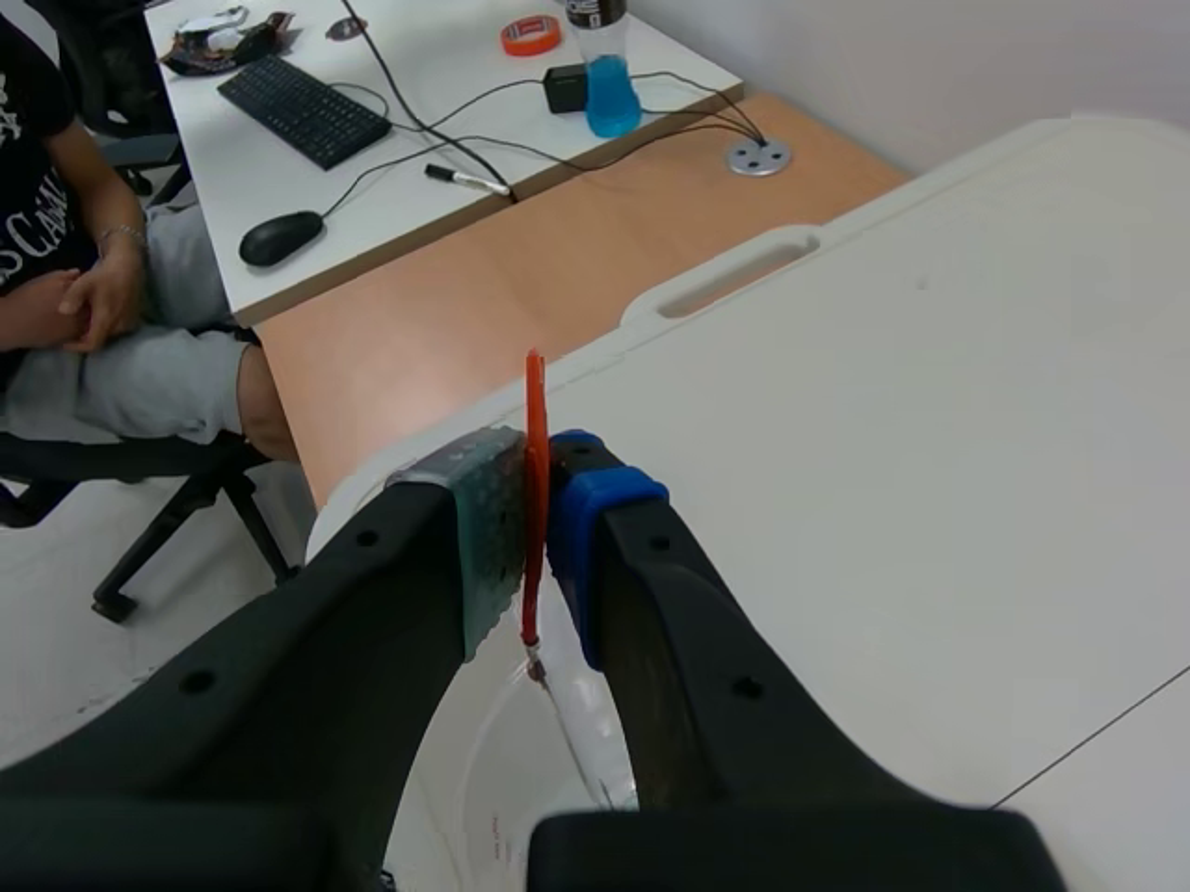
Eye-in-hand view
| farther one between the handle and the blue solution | the blue solution |
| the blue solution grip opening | 6.0 cm |
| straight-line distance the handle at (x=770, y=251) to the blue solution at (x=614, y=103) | 56.6 cm |
